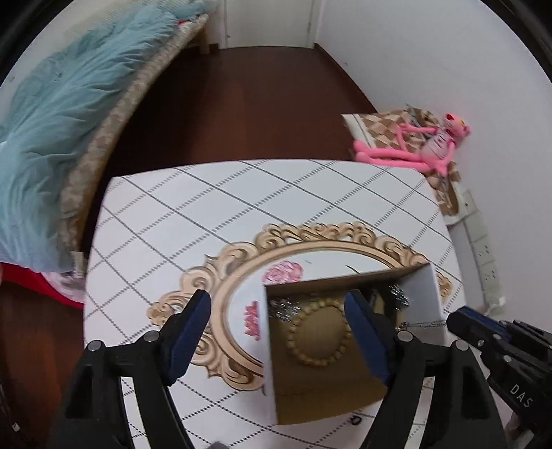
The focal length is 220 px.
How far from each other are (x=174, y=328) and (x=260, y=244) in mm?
182

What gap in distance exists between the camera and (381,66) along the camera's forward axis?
0.860m

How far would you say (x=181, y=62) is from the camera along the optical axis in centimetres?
141.8

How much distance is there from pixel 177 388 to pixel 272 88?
1469 mm

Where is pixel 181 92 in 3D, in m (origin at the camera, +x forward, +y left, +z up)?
(1.149, 0.621, 0.882)

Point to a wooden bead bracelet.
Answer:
(319, 335)

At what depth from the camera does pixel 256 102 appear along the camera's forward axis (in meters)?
1.109

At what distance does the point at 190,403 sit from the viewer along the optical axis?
0.538ft

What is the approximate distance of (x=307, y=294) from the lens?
21.9 centimetres

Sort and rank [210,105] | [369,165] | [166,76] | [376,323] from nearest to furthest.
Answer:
[376,323], [369,165], [210,105], [166,76]

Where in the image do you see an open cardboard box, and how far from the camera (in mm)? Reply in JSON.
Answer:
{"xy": [424, 294], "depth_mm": 185}

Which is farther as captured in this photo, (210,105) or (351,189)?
(210,105)

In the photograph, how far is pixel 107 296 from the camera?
207 millimetres

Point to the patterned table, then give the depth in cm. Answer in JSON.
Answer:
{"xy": [204, 213], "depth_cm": 26.8}

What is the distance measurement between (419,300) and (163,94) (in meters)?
1.653

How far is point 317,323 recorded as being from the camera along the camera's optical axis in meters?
0.215

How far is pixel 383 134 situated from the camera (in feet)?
2.284

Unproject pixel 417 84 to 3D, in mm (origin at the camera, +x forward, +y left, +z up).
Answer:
(657, -622, 631)

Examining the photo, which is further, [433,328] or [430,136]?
[430,136]

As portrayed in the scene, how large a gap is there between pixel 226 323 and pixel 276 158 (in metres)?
0.811
